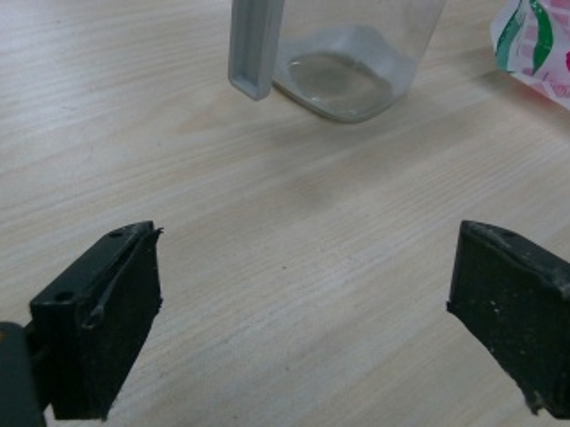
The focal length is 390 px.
> In this image, which is closer: pixel column 300, row 383 or pixel column 426, row 189?
Pixel column 300, row 383
> Pixel column 284, row 219 or pixel column 522, row 68: which one is farther away from the camera?
Pixel column 522, row 68
> Please tell me the depth of pixel column 257, row 207 as seen from the camera.
157 millimetres
> dist pixel column 300, row 383 to pixel column 439, row 210?
97 millimetres
> Given 30 millimetres, is pixel column 84, row 278 nearer the camera than that? Write 1 for yes and 0 for no.
0
> Tell me how far into the scene pixel column 439, row 210 sits, measured from the camera.
170 millimetres
> How far would I have to move to get from pixel column 426, row 189 to pixel column 522, row 68 in a straight line?
117 millimetres
